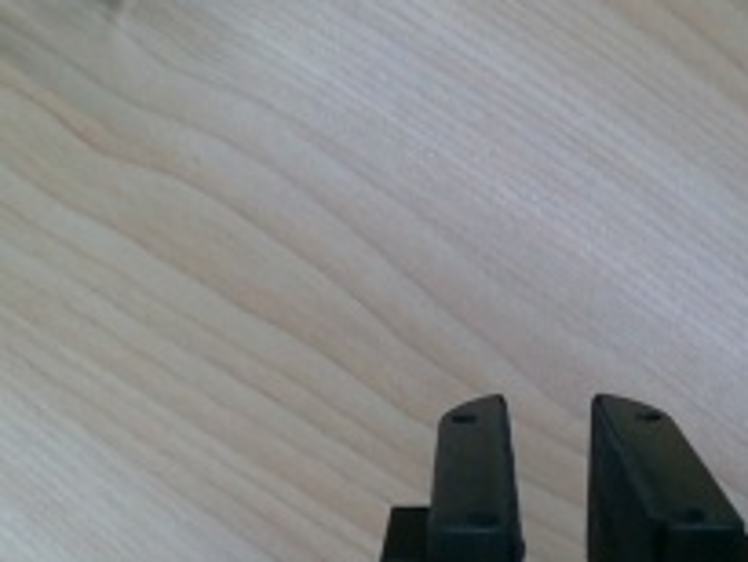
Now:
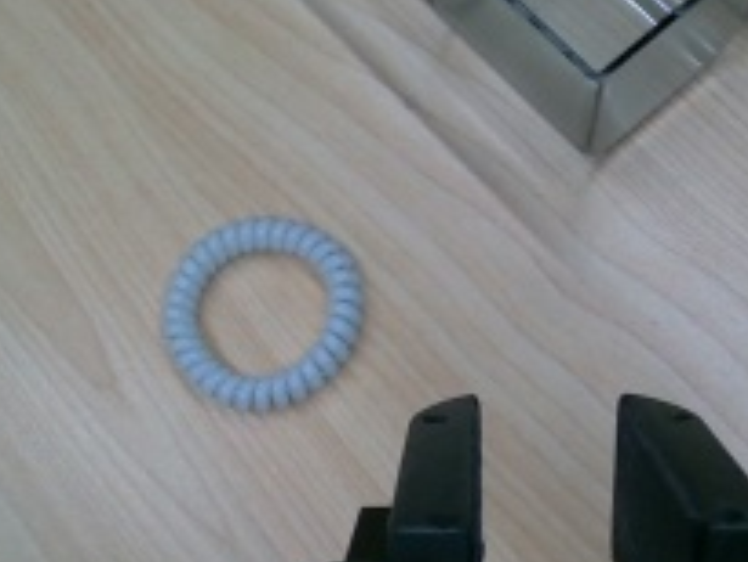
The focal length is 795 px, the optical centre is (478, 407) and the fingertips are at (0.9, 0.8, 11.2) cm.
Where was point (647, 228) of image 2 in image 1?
[176, 62]
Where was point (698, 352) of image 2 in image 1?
[246, 180]
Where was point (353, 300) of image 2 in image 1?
out of view
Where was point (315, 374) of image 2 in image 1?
out of view
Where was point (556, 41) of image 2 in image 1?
out of view
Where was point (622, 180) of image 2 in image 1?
[141, 16]
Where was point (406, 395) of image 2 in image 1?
out of view
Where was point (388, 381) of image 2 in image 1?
out of view
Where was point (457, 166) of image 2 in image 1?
out of view
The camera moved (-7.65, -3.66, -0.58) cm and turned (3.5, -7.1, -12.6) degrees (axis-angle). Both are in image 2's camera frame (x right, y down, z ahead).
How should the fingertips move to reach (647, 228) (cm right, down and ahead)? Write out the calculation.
In image 1: (176, 62)
Lens distortion: small
Without the rotation = (176, 62) rotated by (-3.5, 7.1, 12.6) degrees = (361, 85)
Shift in x = 361 - 647 = -286 px
Pixels from centre = 361 - 478 = -117 px
Depth = (focal length * move right - pixels from centre * move ahead) / shift = (795 * (-7.65) - (-117) * (-0.58)) / (-286) = (-6081.75 - 67.86) / (-286) = -6149.61 / (-286) = 21.5 cm
Right of the camera = (x - centre x) * depth / focal length = (647 - 478) * 21.5 / 795 = 4.6 cm
Down from the camera = (y - centre y) * depth / focal length = (228 - 407) * 21.5 / 795 = -4.8 cm
From the fingertips = (right, down, depth) - fingertips = (4.6, -4.8, 21.5) - (0.9, 0.8, 11.2) = (3.7, -5.6, 10.3) cm
If I closed now, would that point be between the fingertips? no
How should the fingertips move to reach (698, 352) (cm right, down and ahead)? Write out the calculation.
In image 1: (246, 180)
Lens distortion: small
Without the rotation = (246, 180) rotated by (-3.5, 7.1, 12.6) degrees = (399, 204)
Shift in x = 399 - 698 = -299 px
Pixels from centre = 399 - 478 = -79 px
Depth = (focal length * move right - pixels from centre * move ahead) / shift = (795 * (-7.65) - (-79) * (-0.58)) / (-299) = (-6081.75 - 45.82) / (-299) = -6127.57 / (-299) = 20.5 cm
Right of the camera = (x - centre x) * depth / focal length = (698 - 478) * 20.5 / 795 = 5.7 cm
Down from the camera = (y - centre y) * depth / focal length = (352 - 407) * 20.5 / 795 = -1.4 cm
From the fingertips = (right, down, depth) - fingertips = (5.7, -1.4, 20.5) - (0.9, 0.8, 11.2) = (4.8, -2.2, 9.3) cm
If I closed now, would that point be between the fingertips? no
